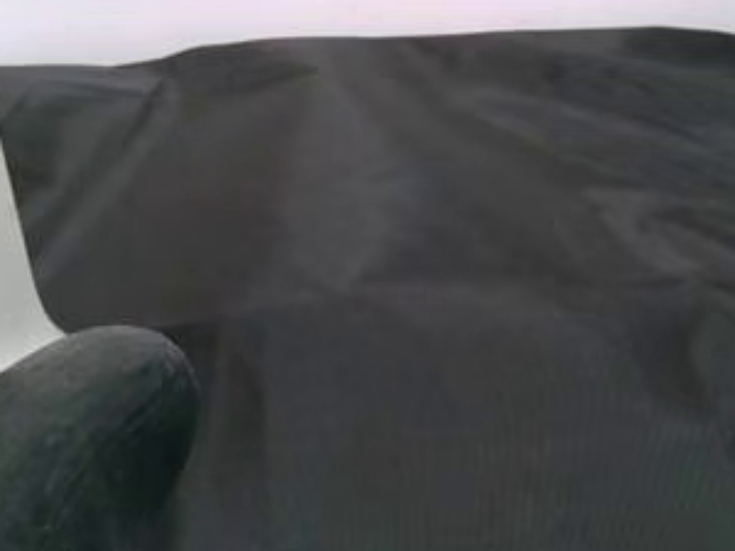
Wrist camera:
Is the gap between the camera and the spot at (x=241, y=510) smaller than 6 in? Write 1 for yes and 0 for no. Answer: 0
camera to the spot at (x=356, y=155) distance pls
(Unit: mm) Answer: 392 mm
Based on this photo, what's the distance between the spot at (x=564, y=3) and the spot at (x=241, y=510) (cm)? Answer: 38.0 cm
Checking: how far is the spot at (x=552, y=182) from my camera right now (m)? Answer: 0.374 m
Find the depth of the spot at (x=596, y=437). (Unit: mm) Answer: 246 mm
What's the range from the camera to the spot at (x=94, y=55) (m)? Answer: 0.529 m
